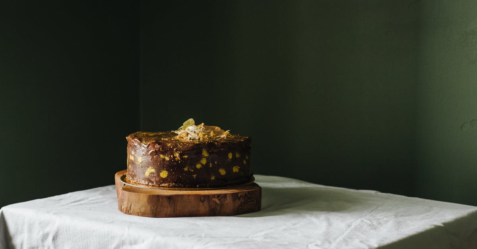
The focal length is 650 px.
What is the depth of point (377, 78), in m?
1.38
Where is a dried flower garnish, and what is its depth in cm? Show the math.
Pixel: (200, 132)
Endpoints: (173, 130), (229, 134)
Size in the image = √((229 - 173)² + (134 - 130)²) = 56 px
Real size ≈ 9.6 cm
Distance = focal length × real size / size in the image = 650 × 9.6 / 56 = 111.4 cm
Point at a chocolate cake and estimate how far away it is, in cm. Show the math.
Pixel: (189, 158)
Endpoints: (128, 157), (250, 158)
Size in the image = √((250 - 128)² + (158 - 157)²) = 122 px
Real size ≈ 20.0 cm
Distance = focal length × real size / size in the image = 650 × 20.0 / 122 = 106.6 cm
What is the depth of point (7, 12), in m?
1.47
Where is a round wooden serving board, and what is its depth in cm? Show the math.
Pixel: (187, 199)
Endpoints: (119, 199), (260, 201)
Size in the image = √((260 - 119)² + (201 - 199)²) = 141 px
Real size ≈ 22.4 cm
Distance = focal length × real size / size in the image = 650 × 22.4 / 141 = 103.3 cm
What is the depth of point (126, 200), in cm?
103.6
